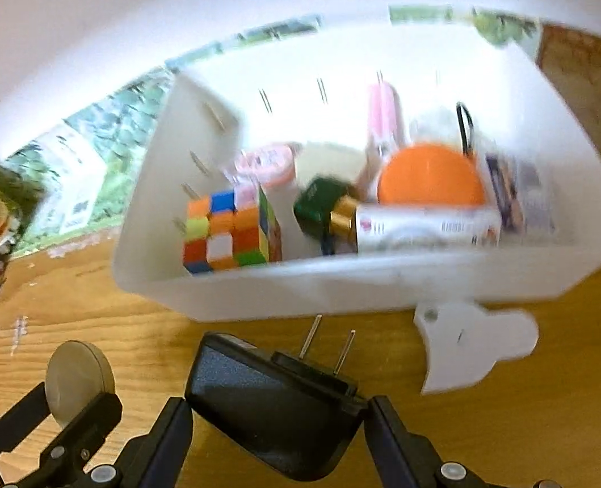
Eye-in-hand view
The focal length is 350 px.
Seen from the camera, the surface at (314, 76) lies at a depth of 32.5 centimetres.
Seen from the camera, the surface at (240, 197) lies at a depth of 24.0 centimetres.
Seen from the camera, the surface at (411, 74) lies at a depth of 31.3 centimetres.
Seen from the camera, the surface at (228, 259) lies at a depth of 21.8 centimetres.
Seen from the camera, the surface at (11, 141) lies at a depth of 34.1 centimetres.
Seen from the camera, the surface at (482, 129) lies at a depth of 29.7 centimetres.
